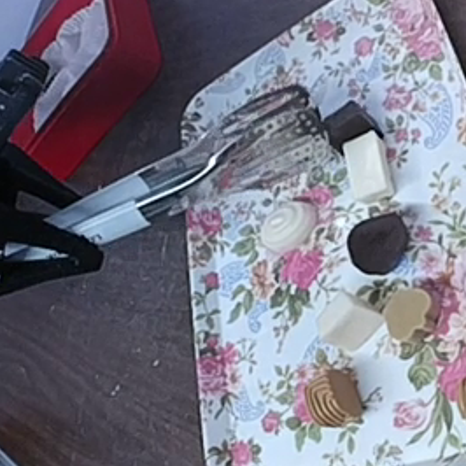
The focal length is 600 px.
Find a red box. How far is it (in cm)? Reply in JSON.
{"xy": [127, 67], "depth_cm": 51.4}
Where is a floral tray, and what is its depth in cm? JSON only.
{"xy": [375, 46], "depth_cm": 35.9}
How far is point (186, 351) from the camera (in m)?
0.400
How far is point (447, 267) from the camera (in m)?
0.285
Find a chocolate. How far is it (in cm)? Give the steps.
Position in the image: (379, 239)
Edges: (377, 216), (377, 274)
Span in the image = 274 - 216 = 58 px
Actual span ~ 3.0 cm
Distance from the camera = focal length * actual span / span in the image = 600 * 3.0 / 58 = 31.0 cm
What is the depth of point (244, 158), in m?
0.313
